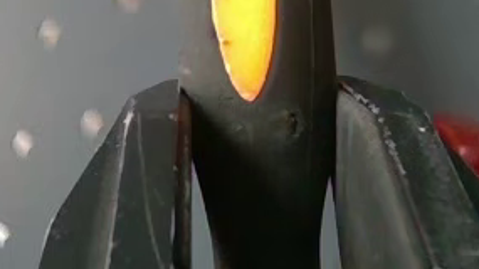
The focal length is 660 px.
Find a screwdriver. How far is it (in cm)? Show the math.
Position in the image: (251, 59)
Edge pixels: (189, 100), (333, 99)
Size in the image = √((333 - 189)² + (100 - 99)²) = 144 px
True size ≈ 2.0 cm
Depth = focal length × true size / size in the image = 660 × 2.0 / 144 = 9.2 cm
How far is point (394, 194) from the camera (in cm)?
7.1
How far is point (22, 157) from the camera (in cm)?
17.4
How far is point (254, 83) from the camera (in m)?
0.088
